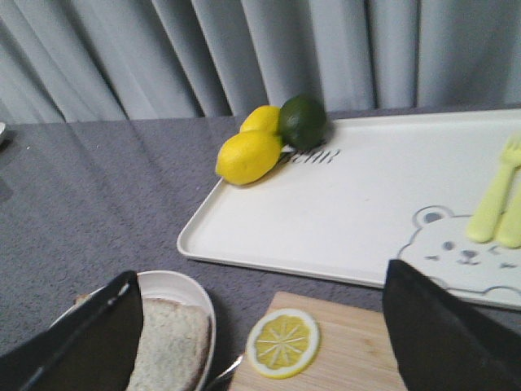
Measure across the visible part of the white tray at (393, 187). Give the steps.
Physical span ~ 30.8 cm
Opposite edges: (199, 208), (474, 208)
Span in the image = 474 - 199 = 275 px
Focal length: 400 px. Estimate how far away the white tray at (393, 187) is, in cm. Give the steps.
Distance from the camera = focal length * physical span / span in the image = 400 * 30.8 / 275 = 44.8 cm
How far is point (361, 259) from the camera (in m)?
0.385
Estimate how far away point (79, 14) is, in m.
0.757
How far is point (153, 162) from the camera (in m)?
0.683
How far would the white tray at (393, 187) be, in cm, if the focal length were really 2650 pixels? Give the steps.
Distance from the camera = focal length * physical span / span in the image = 2650 * 30.8 / 275 = 296.8 cm
